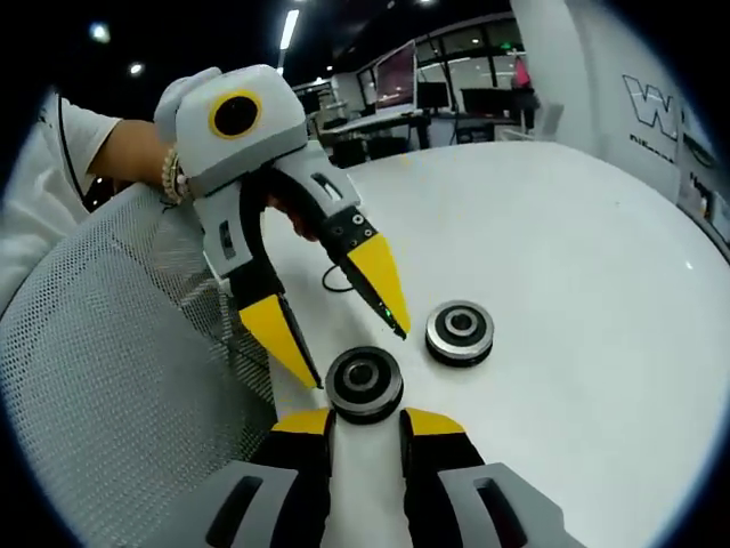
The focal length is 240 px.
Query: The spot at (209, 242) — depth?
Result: 4.2 in
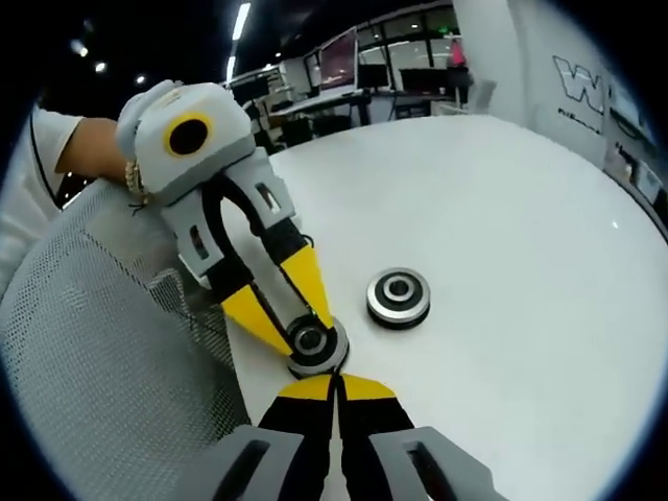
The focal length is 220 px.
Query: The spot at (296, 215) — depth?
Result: 10.0 in
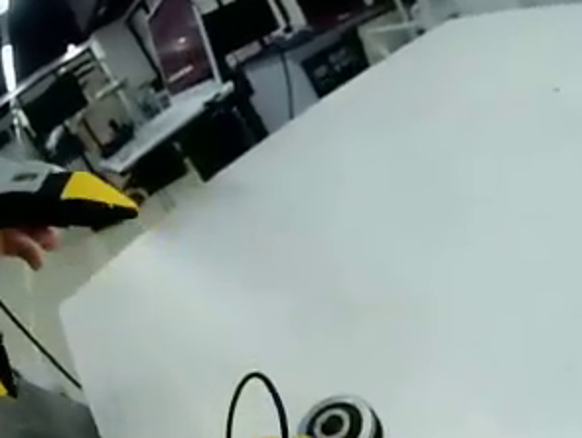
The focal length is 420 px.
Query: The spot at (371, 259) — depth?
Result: 12.7 in
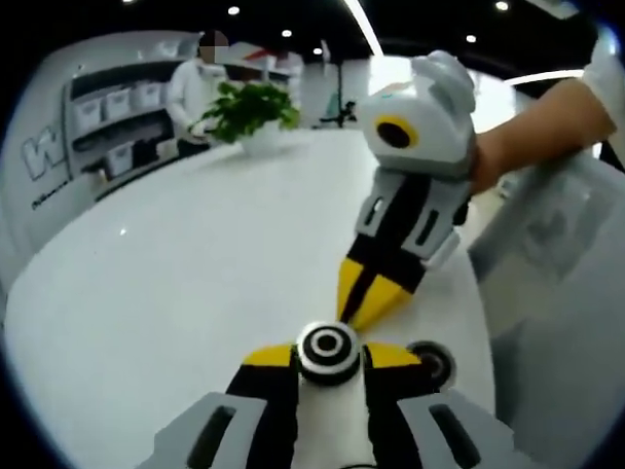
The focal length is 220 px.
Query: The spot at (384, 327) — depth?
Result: 6.0 in
